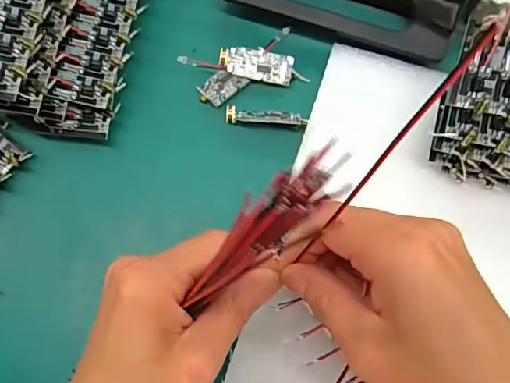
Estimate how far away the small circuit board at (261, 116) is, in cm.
26.9
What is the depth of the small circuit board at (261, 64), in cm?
27.0
